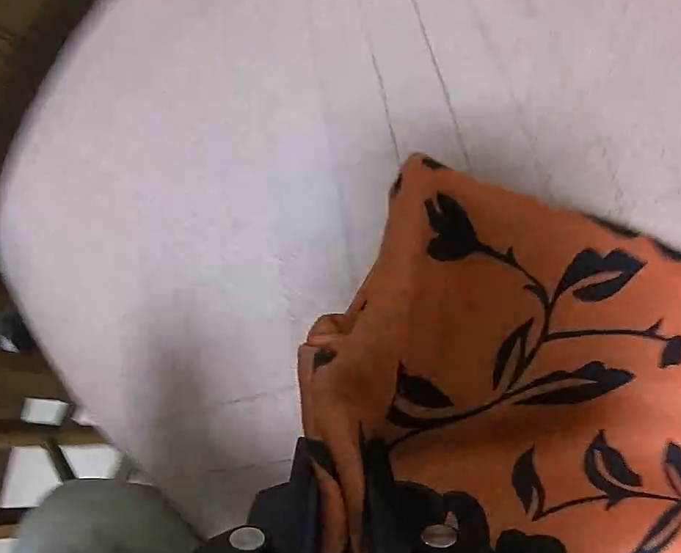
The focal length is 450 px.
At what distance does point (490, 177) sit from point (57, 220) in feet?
1.43

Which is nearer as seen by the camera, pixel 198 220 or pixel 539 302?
pixel 539 302

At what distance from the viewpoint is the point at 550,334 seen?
0.17m

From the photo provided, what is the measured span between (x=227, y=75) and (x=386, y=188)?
18.5 centimetres

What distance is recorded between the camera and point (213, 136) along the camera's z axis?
0.33m

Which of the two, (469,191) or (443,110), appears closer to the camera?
(469,191)

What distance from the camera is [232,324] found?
0.925ft

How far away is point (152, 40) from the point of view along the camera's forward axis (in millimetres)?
413

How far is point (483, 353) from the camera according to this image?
17.3cm

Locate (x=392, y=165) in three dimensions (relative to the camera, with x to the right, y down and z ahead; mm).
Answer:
(30, -64, 254)

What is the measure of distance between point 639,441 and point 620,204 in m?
0.12

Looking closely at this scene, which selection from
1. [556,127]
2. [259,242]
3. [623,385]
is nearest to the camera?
[623,385]

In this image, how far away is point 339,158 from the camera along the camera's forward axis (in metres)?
0.27

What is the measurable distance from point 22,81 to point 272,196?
0.89m

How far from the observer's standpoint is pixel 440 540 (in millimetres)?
74

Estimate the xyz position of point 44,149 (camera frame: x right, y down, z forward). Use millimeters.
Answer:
(-386, -180, 488)

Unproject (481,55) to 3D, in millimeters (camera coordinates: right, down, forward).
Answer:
(85, -136, 242)

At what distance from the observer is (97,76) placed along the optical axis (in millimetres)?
455

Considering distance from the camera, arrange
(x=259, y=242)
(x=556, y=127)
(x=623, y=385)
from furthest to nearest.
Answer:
(x=259, y=242) → (x=556, y=127) → (x=623, y=385)

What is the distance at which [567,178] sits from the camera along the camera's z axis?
208mm

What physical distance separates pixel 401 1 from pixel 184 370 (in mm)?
302

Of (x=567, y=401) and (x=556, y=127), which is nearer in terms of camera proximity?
(x=567, y=401)
